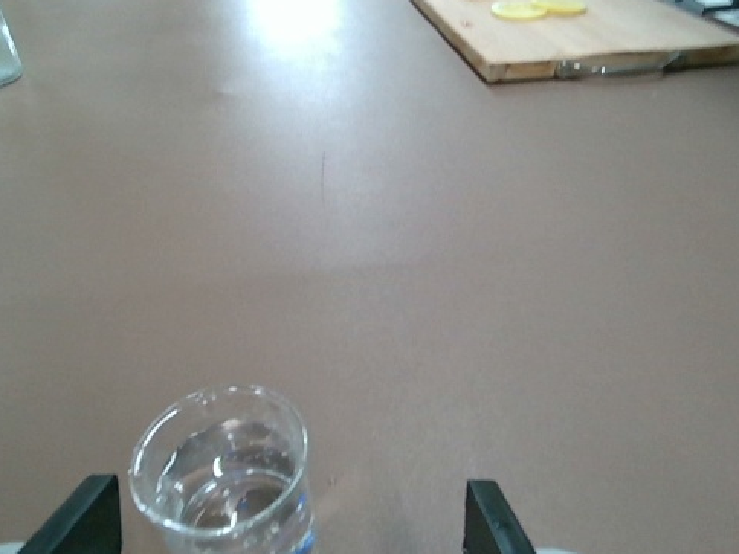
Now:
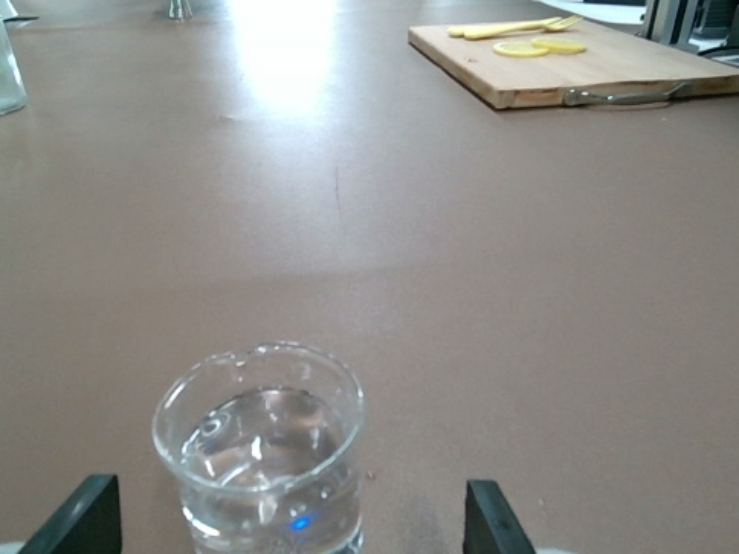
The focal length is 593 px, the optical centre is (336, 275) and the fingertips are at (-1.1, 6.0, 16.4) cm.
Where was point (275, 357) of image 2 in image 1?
[237, 398]
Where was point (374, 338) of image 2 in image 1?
[359, 340]
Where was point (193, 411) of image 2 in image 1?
[167, 446]
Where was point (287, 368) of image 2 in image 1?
[248, 406]
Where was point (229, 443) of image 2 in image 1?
[200, 465]
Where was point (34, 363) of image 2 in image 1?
[37, 365]
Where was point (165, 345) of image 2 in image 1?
[157, 348]
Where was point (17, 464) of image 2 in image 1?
[24, 464]
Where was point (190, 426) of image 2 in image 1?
[163, 460]
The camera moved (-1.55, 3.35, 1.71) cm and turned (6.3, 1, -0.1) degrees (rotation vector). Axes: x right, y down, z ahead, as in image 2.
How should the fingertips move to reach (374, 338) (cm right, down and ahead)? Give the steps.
In image 1: (359, 340)
Lens distortion: small
Corrected for the turn = (359, 340) rotated by (-6.3, -1, 0.1) degrees = (349, 407)
Disparity in y = 407 - 338 = 69 px
Pixels from centre = 407 - 275 = 132 px
Depth = (focal length * move down - pixels from centre * move ahead) / disparity = (593 * 3.35 - 132 * 1.71) / 69 = (1986.55 - 225.72) / 69 = 1760.83 / 69 = 25.5 cm
Right of the camera = (x - centre x) * depth / focal length = (374 - 336) * 25.5 / 593 = 1.6 cm
Down from the camera = (y - centre y) * depth / focal length = (338 - 275) * 25.5 / 593 = 2.7 cm
Offset = (right, down, depth) - fingertips = (1.6, 2.7, 25.5) - (-1.1, 6.0, 16.4) = (2.7, -3.3, 9.1) cm
If I closed now, would that point be between the fingertips? no
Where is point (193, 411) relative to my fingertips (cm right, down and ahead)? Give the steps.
In image 1: (167, 446)
Lens distortion: small
Corrected for the turn = (167, 446) rotated by (-6.3, -1, 0.1) degrees = (148, 520)
Disparity in y = 520 - 411 = 109 px
Pixels from centre = 520 - 275 = 245 px
Depth = (focal length * move down - pixels from centre * move ahead) / disparity = (593 * 3.35 - 245 * 1.71) / 109 = (1986.55 - 418.95) / 109 = 1567.6 / 109 = 14.4 cm
Right of the camera = (x - centre x) * depth / focal length = (193 - 336) * 14.4 / 593 = -3.5 cm
Down from the camera = (y - centre y) * depth / focal length = (411 - 275) * 14.4 / 593 = 3.3 cm
Offset = (right, down, depth) - fingertips = (-3.5, 3.3, 14.4) - (-1.1, 6.0, 16.4) = (-2.4, -2.7, -2.0) cm
If I closed now, would that point be between the fingertips? no
